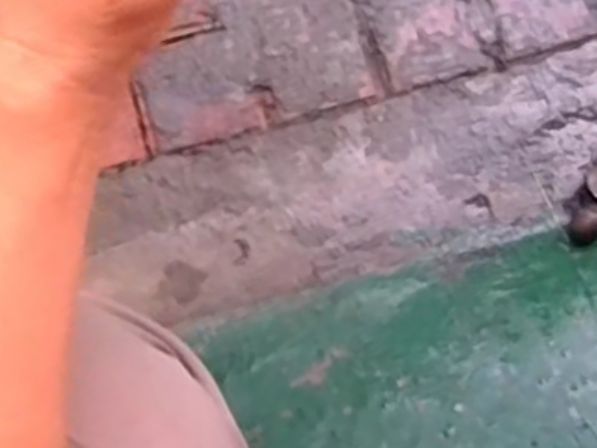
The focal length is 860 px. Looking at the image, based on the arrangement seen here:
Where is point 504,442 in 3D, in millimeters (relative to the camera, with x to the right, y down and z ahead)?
(181, 188, 740)

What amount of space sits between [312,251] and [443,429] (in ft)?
0.682

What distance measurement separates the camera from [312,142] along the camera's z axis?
85.2 centimetres

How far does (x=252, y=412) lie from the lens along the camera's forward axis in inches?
31.92

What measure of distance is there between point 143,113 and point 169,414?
0.520 metres

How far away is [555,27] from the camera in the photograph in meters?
0.841

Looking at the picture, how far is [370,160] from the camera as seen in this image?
848 mm

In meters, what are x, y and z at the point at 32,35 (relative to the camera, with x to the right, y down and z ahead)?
(-0.077, -0.057, 0.270)

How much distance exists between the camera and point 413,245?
2.718 feet

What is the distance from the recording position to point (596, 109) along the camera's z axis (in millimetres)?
835

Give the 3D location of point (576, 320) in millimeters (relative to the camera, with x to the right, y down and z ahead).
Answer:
(258, 89, 771)

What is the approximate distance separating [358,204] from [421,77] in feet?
0.471

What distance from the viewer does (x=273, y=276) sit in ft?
2.750

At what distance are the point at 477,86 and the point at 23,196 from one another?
638 millimetres

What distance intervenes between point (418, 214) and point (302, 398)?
0.203 m

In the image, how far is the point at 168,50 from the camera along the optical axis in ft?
2.879

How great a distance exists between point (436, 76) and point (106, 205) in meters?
0.347

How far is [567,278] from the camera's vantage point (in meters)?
0.790
